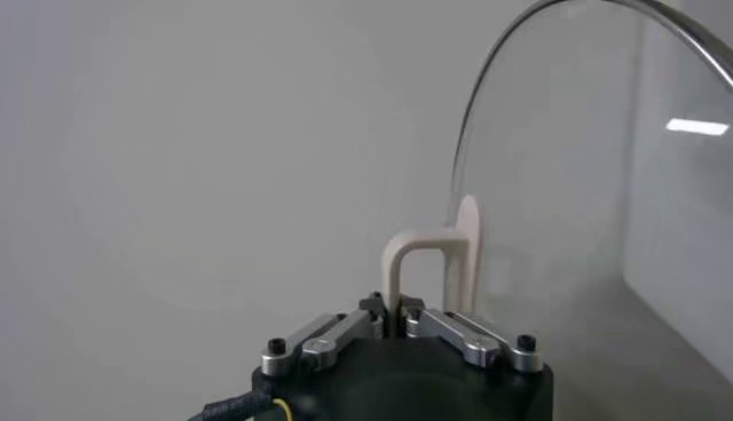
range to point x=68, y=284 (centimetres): 73.0
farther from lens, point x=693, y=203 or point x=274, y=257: point x=274, y=257
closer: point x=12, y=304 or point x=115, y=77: point x=115, y=77
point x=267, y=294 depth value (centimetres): 69.0
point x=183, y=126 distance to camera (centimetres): 61.4
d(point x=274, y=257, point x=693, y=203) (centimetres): 59.7
